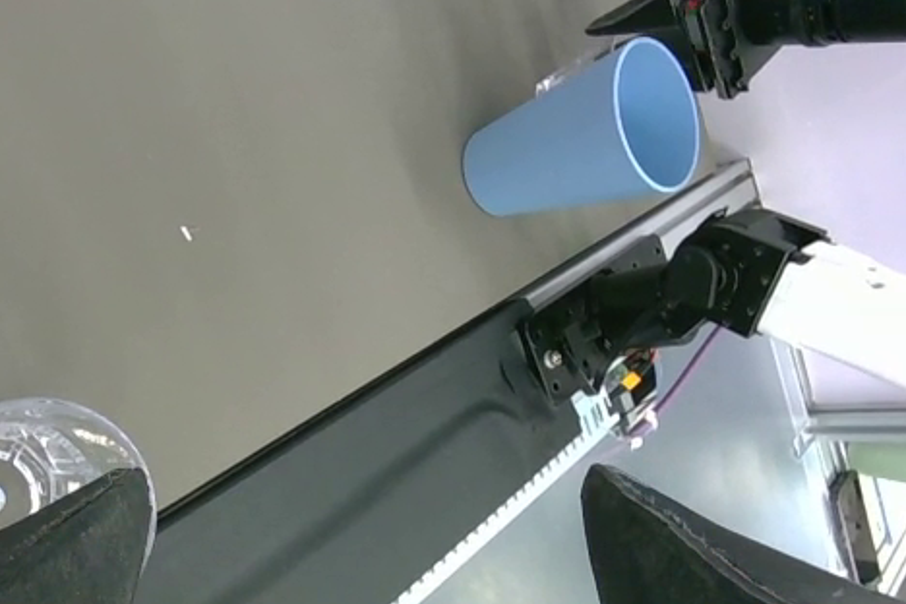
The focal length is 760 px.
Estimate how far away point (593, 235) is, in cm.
59.8
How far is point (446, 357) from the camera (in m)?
0.490
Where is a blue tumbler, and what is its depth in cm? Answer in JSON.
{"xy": [612, 134], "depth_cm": 40.9}
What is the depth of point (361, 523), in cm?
44.2
